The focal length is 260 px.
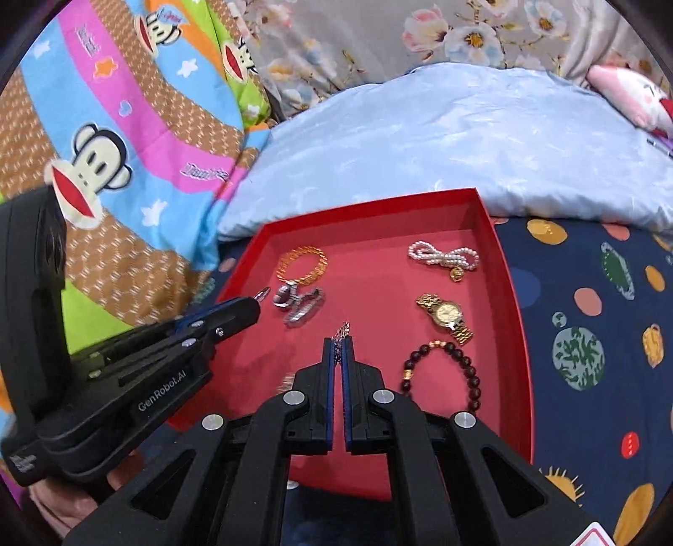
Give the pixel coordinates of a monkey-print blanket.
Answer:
(105, 147)

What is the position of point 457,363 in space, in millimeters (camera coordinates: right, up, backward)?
(83, -56, -161)

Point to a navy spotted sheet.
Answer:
(589, 357)

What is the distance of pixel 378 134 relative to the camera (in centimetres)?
40.7

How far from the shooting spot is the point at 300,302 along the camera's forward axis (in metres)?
0.243

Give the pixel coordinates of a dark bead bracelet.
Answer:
(442, 372)

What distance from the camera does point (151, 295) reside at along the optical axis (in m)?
0.306

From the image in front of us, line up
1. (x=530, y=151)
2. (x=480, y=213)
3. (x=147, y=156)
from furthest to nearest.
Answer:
(x=147, y=156), (x=530, y=151), (x=480, y=213)

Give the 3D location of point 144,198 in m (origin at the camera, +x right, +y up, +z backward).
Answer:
(-0.365, 0.160, -0.373)

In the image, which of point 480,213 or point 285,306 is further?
point 285,306

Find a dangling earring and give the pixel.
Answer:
[343,328]

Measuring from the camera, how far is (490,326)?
168mm

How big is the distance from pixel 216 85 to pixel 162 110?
0.178 m

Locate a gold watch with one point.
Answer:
(446, 315)

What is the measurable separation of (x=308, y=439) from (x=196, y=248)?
0.365m

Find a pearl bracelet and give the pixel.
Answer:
(444, 256)

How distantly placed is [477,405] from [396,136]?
0.404 metres

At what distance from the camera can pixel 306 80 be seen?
31.33 inches

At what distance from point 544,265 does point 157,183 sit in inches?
23.88

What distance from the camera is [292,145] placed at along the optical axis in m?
0.524

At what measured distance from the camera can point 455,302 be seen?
0.635ft

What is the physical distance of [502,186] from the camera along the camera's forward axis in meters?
0.215

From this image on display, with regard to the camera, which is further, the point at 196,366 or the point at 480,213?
the point at 480,213
